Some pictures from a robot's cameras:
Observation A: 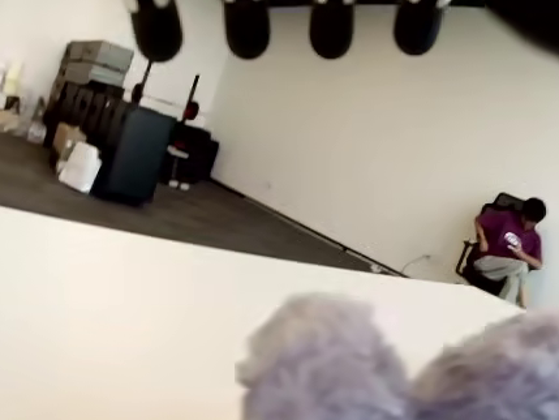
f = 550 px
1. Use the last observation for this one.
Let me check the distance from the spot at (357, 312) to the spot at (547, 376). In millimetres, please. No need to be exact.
58 mm or so.
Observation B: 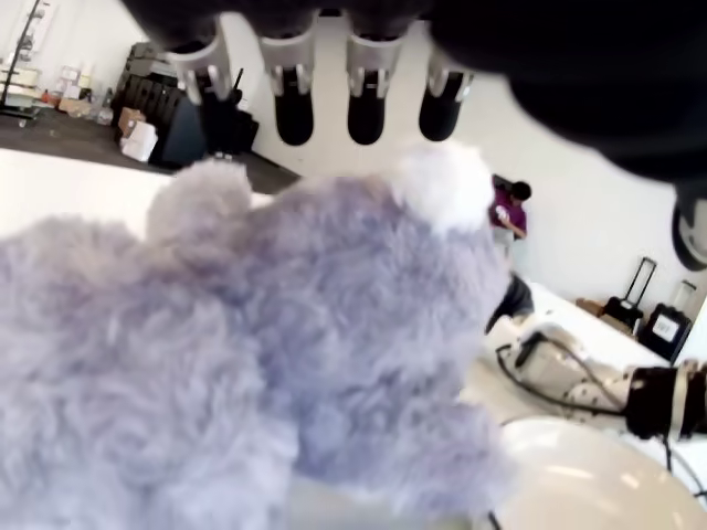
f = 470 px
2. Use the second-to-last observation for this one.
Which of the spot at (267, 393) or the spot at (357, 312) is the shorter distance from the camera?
The nearer one is the spot at (267, 393).
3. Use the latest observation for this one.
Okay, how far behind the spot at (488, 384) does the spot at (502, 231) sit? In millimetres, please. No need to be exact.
Close to 3548 mm.
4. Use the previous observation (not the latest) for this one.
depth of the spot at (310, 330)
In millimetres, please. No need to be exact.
138 mm from the camera.
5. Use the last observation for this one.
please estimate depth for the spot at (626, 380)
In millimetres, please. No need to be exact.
Close to 277 mm.
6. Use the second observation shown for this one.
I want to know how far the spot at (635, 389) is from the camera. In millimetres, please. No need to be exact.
263 mm, roughly.
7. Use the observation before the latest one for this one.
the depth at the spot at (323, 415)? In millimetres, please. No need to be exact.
Somewhere near 114 mm.
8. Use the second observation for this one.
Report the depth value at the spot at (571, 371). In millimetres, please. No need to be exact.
I'd say 310 mm.
